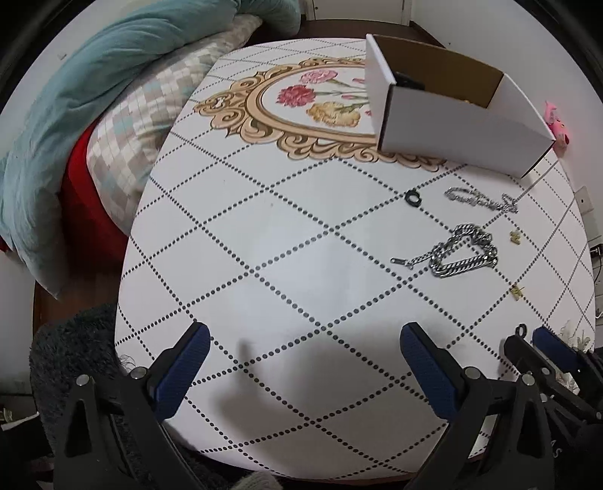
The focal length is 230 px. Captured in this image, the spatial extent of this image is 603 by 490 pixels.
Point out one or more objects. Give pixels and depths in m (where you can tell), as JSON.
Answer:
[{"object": "thin silver chain", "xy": [481, 199]}, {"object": "table", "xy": [264, 226], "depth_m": 0.168}, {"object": "thick silver chain", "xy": [460, 251]}, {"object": "dark rug", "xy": [72, 347]}, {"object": "white cardboard box", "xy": [452, 124], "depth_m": 0.129}, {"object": "small black ring", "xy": [413, 197]}]

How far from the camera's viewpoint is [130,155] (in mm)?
214

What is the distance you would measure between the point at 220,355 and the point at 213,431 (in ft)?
0.214

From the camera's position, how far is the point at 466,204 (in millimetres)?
156

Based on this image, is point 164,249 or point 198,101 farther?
point 198,101

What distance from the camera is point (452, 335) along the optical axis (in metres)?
0.130

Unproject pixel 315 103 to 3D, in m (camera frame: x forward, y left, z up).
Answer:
(0.205, -0.012, 0.160)

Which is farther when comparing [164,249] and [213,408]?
[164,249]

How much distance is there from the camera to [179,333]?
0.496 ft

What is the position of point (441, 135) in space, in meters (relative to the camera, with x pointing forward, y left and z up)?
(0.143, -0.110, 0.097)

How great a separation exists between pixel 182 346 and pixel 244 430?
95 millimetres

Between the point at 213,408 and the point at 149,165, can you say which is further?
the point at 149,165

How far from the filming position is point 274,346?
14.3cm

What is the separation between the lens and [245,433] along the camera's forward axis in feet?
0.411

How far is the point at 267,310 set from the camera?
0.150 metres

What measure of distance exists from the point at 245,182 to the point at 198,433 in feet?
0.685

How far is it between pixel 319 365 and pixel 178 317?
0.110 meters

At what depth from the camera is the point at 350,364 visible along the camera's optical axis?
13.4 cm
